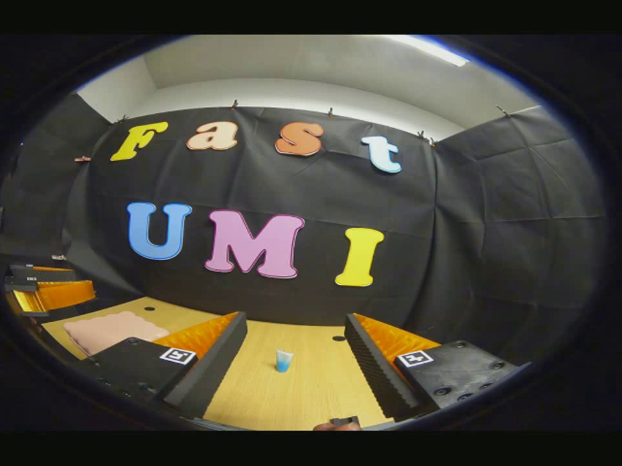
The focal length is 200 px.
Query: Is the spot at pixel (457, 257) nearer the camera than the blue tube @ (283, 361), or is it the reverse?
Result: the blue tube @ (283, 361)
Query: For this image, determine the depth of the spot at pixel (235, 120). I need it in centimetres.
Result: approx. 70.1 cm
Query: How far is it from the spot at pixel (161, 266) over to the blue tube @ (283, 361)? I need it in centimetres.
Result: approx. 68.8 cm
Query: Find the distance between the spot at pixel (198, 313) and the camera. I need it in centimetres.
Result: approx. 72.6 cm
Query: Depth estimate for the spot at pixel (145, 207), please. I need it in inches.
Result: approx. 24.8 in
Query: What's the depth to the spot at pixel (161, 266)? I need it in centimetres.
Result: approx. 66.3 cm
